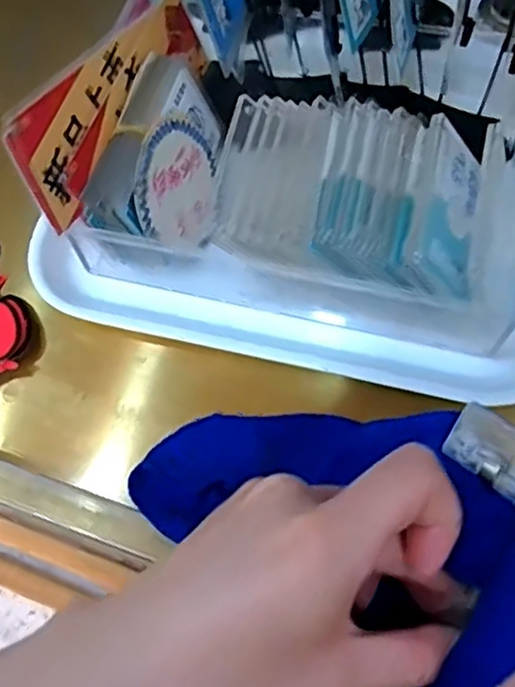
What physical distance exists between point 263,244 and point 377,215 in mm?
56

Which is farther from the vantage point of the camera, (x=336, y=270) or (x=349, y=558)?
(x=336, y=270)

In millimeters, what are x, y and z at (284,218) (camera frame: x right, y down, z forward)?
(13, -61, 330)

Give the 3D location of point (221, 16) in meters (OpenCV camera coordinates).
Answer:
(-0.018, -0.157, 0.321)

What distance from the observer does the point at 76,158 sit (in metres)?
0.343

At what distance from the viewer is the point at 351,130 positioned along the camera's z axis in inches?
13.86

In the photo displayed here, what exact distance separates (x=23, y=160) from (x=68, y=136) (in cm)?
3.5

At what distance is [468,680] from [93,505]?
0.191m

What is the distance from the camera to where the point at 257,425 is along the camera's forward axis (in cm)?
35.4

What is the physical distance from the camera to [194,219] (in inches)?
14.86

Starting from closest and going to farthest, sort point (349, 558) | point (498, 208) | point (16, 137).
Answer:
point (349, 558) → point (16, 137) → point (498, 208)

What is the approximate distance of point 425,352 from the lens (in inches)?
14.91

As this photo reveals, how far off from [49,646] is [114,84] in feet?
0.921

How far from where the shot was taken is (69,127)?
1.112 ft

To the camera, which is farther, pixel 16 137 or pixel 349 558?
pixel 16 137

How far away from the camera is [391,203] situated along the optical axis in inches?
13.07

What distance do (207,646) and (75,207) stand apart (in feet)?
0.758

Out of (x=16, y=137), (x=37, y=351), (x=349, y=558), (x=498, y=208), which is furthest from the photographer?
(x=37, y=351)

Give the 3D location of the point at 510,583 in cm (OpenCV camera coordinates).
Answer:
(7.4, 7.1, 20.7)

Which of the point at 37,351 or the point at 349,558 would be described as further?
the point at 37,351

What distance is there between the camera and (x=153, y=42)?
0.393 metres

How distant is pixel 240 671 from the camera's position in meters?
0.193

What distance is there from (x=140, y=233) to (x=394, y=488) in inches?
7.83
